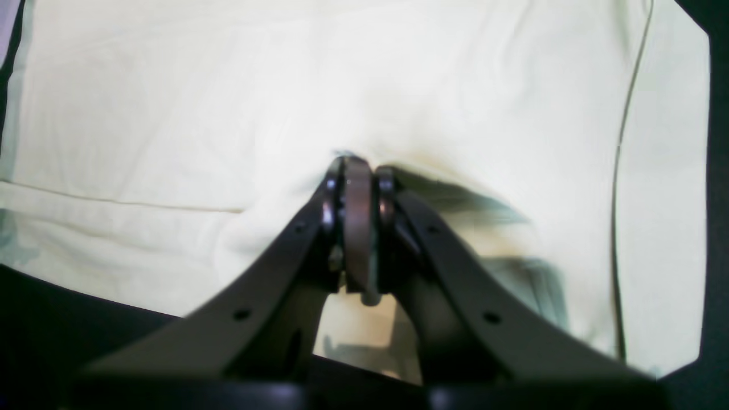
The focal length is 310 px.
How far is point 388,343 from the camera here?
0.194 meters

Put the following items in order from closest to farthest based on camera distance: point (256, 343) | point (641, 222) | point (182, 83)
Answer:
1. point (256, 343)
2. point (641, 222)
3. point (182, 83)

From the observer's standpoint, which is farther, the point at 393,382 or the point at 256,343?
the point at 393,382

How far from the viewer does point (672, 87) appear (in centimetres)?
15.5

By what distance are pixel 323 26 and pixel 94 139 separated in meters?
0.261

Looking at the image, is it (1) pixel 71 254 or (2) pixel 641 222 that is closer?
(2) pixel 641 222

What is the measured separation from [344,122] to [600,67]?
5.88 inches

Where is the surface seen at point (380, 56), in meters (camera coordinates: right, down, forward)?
(0.010, -0.100, 0.209)

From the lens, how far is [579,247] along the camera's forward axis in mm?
163

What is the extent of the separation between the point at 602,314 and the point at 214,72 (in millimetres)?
314

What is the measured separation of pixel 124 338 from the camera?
276 millimetres

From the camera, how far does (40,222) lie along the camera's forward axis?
329mm

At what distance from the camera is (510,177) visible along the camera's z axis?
0.176 metres

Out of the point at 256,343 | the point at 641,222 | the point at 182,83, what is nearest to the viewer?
the point at 256,343

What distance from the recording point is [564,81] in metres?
0.171

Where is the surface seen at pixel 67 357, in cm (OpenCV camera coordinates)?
(-29.2, 14.9, 30.1)

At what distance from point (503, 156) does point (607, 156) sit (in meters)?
0.050

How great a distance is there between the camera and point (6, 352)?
13.17 inches

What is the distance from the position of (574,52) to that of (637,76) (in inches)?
1.29

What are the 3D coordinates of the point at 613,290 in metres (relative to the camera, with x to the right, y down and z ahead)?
(0.126, 0.043, 0.157)

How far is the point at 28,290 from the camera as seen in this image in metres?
0.328

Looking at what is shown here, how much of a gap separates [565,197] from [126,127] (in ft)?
1.191

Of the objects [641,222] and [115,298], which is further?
[115,298]
